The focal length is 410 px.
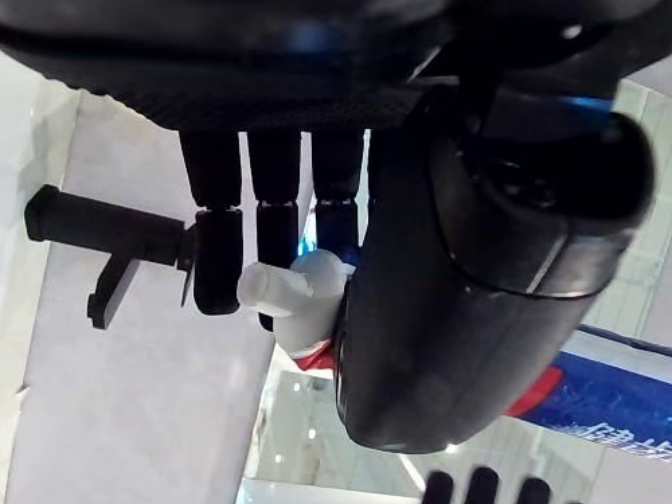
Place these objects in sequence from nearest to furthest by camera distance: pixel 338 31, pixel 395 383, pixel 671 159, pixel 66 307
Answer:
pixel 338 31, pixel 395 383, pixel 66 307, pixel 671 159

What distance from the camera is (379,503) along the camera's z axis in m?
0.652

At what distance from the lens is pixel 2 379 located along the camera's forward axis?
46.8 cm

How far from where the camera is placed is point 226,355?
1.929ft

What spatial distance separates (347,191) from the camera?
0.512 feet

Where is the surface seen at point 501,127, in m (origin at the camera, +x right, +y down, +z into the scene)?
(0.021, -0.016, 0.053)

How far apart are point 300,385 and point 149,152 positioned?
381mm

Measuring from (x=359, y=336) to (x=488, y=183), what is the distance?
4.0cm

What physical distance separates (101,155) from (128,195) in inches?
2.25

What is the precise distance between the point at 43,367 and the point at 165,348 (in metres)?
0.151

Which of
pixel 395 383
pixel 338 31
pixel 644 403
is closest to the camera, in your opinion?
pixel 338 31

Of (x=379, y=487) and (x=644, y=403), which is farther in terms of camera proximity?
(x=379, y=487)

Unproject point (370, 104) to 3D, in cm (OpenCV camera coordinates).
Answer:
(0.7, -2.8, 8.0)

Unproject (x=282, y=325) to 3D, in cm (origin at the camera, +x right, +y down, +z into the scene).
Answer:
(-1.7, 2.4, 13.3)

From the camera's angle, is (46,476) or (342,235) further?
(46,476)

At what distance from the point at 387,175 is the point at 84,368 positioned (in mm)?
621

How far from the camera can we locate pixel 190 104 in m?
0.071

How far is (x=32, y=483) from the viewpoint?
556 mm

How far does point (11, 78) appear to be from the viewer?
404 millimetres

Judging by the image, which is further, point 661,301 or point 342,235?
point 661,301

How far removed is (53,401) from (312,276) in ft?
1.920

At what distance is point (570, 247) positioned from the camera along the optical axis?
50mm

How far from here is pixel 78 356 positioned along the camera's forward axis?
21.67 inches
